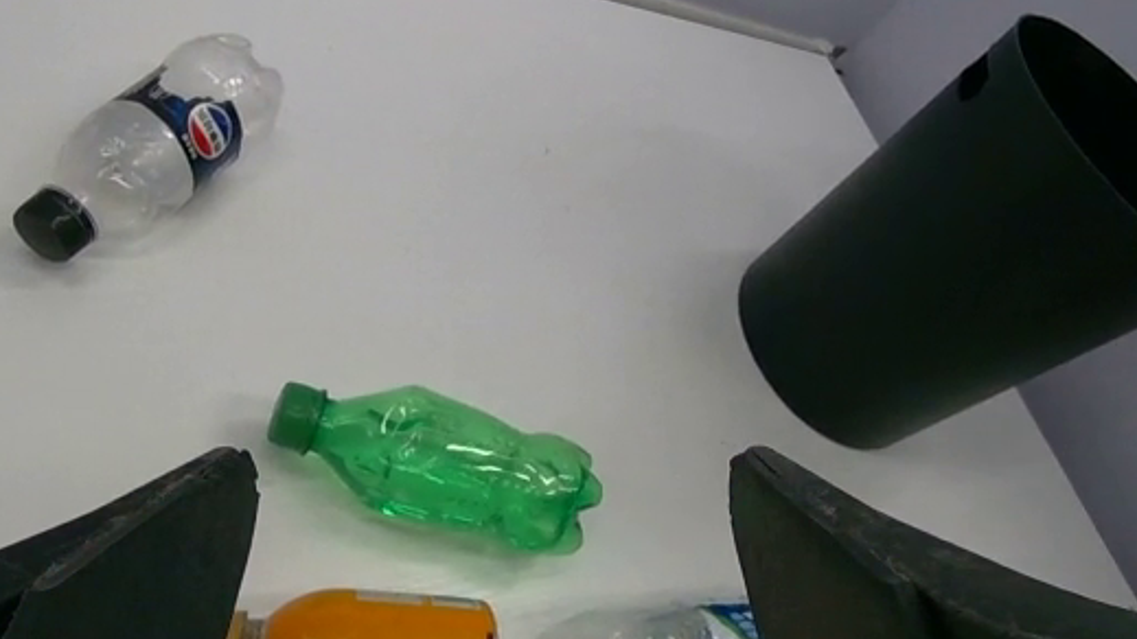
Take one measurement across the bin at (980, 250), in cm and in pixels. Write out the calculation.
Actual size ≈ 17.4 cm
Opposite edges: (878, 147), (1066, 361)
Size in the image = sqrt((1066 - 878)^2 + (361 - 147)^2) = 285 px
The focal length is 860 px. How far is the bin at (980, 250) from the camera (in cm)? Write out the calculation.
Depth = focal length * actual size / size in the image = 860 * 17.4 / 285 = 52.5 cm
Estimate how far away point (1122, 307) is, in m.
0.465
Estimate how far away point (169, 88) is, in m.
0.416
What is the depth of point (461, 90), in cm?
60.7
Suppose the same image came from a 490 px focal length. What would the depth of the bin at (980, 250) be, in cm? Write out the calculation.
Depth = focal length * actual size / size in the image = 490 * 17.4 / 285 = 29.9 cm
